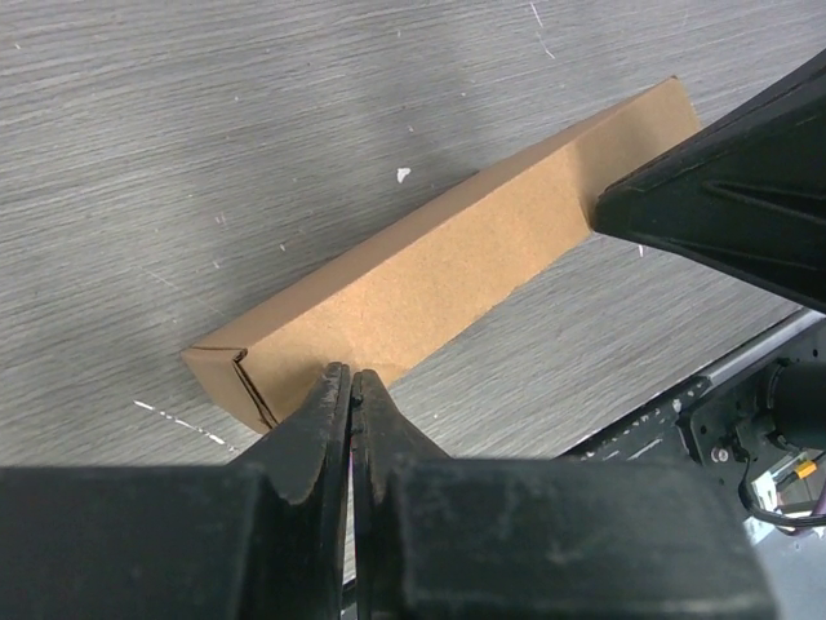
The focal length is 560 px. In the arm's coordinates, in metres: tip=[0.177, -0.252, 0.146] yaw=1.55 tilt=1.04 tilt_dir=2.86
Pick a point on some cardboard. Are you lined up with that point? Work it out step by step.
Cardboard: pixel (374, 310)
Going straight down, the gripper lands at: (242, 379)
Error right in the picture ≈ 0.009 m
Error up in the picture ≈ 0.019 m
Picture right, in the arm's axes = (cos(yaw), sin(yaw)) = (cos(1.55), sin(1.55)) = (0.021, 1.000)
Picture up, in the arm's axes = (-sin(yaw), cos(yaw)) = (-1.000, 0.021)
Move = error right * picture right + error up * picture up = 0.009 * (0.021, 1.000) + 0.019 * (-1.000, 0.021) = (-0.019, 0.009) m
New position = tip + move = (0.177, -0.252) + (-0.019, 0.009) = (0.158, -0.243) m
Length of the move = sqrt((-0.019)^2 + 0.009^2) = 0.021 m
Lined up (within 0.02 m)? 0.021 >= 0.02, so no
